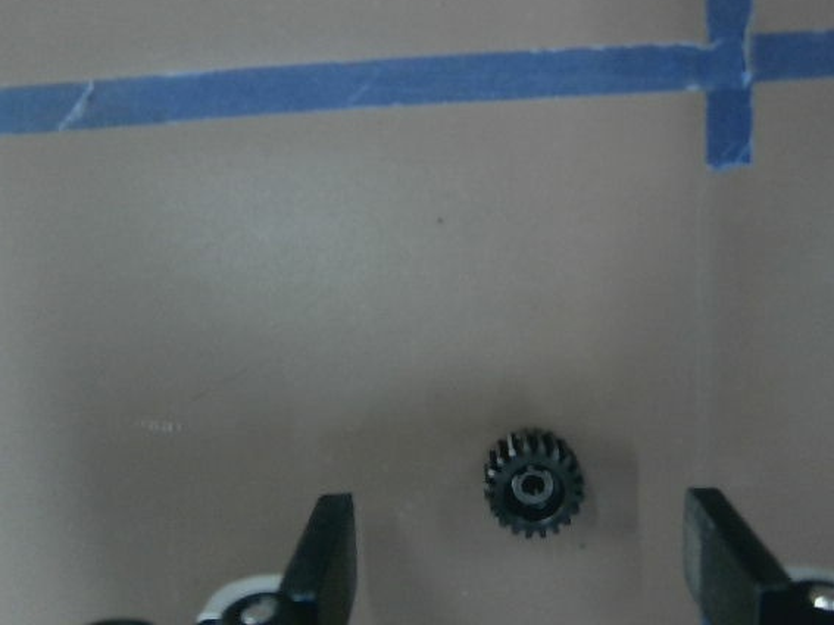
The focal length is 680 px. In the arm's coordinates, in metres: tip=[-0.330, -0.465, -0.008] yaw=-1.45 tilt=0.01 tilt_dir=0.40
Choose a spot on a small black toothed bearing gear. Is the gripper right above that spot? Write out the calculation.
Small black toothed bearing gear: at (533, 469)
Where the gripper would land: (515, 519)
Error right in the picture ≈ 0.004 m
Error up in the picture ≈ 0.015 m
Picture right, in the arm's axes = (cos(yaw), sin(yaw)) = (cos(-1.45), sin(-1.45)) = (0.121, -0.993)
Picture up, in the arm's axes = (-sin(yaw), cos(yaw)) = (0.993, 0.121)
Move = error right · picture right + error up · picture up = 0.004 · (0.121, -0.993) + 0.015 · (0.993, 0.121) = (0.015, -0.002) m
New position = tip + move = (-0.330, -0.465) + (0.015, -0.002) = (-0.315, -0.467) m
Distance to move = √(0.015² + (-0.002)²) = 0.015 m
Lined up (within 0.02 m)? 0.015 < 0.02, so yes
